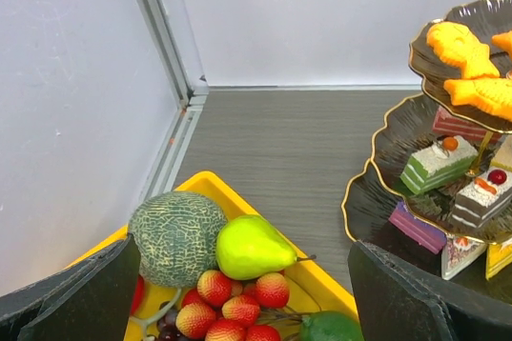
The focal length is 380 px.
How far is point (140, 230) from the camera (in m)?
0.401
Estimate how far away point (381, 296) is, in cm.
11.7
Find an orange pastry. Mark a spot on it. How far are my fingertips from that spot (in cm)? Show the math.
Where the fingertips would meet: pixel (246, 251), depth ≈ 14.9 cm
Orange pastry: pixel (454, 42), depth ≈ 28.7 cm
Forward = object depth - fingertip depth = 28.7 - 14.9 = 13.8 cm
Right of the fingertips ≈ 15.8 cm
Down from the fingertips ≈ -14.5 cm
Straight-line distance = √(forward² + right² + down²) = √(13.8² + 15.8² + (-14.5)²) = 25.5 cm
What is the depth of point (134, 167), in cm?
62.1
